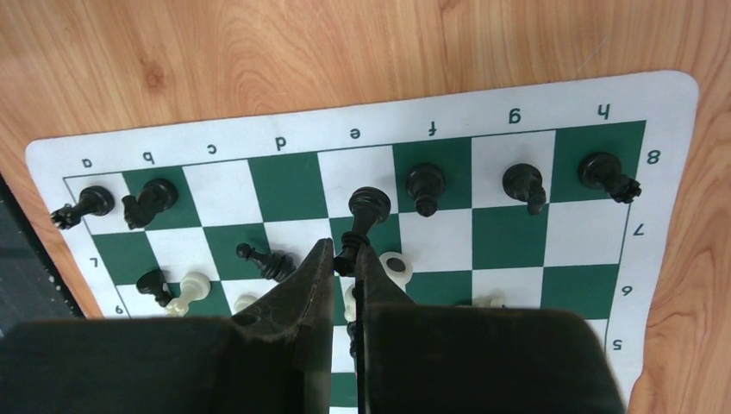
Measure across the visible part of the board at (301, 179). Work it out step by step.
Actual size ≈ 32.5 cm
Endpoints: (46, 139), (665, 237)
Apparent size = sqrt((665 - 46)^2 + (237 - 139)^2) = 627 px
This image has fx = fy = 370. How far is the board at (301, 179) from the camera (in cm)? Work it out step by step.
Distance from the camera = focal length * actual size / apparent size = 370 * 32.5 / 627 = 19.2 cm
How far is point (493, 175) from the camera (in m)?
0.178
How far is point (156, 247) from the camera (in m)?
0.218
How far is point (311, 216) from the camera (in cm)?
19.8
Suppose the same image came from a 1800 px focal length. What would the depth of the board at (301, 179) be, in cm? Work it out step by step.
Distance from the camera = focal length * actual size / apparent size = 1800 * 32.5 / 627 = 93.3 cm
